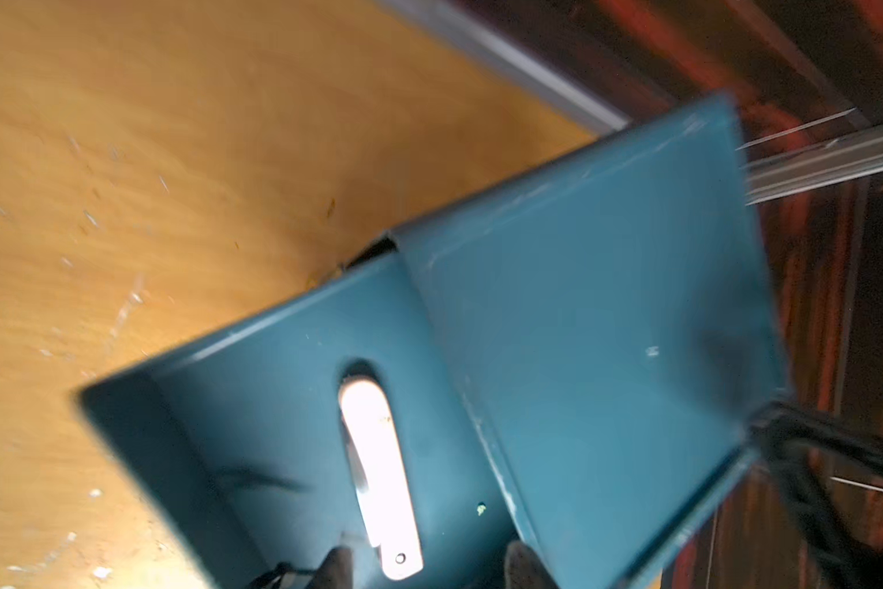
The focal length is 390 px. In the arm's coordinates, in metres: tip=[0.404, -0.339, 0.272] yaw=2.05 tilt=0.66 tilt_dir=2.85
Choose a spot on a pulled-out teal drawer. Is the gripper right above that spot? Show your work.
Pulled-out teal drawer: pixel (276, 414)
Where the gripper would land: (319, 453)
Offset right in the picture ≈ -0.019 m
Offset up in the picture ≈ 0.019 m
Picture right, in the arm's axes = (cos(yaw), sin(yaw)) = (cos(2.05), sin(2.05)) = (-0.461, 0.887)
Picture up, in the arm's axes = (-sin(yaw), cos(yaw)) = (-0.887, -0.461)
Move = offset right · picture right + offset up · picture up = -0.019 · (-0.461, 0.887) + 0.019 · (-0.887, -0.461) = (-0.008, -0.026) m
Target = tip + move = (0.404, -0.339) + (-0.008, -0.026) = (0.396, -0.365) m
Length of the move = √((-0.008)² + (-0.026)²) = 0.027 m
Lined up (within 0.02 m)? 0.027 ≥ 0.02, so no
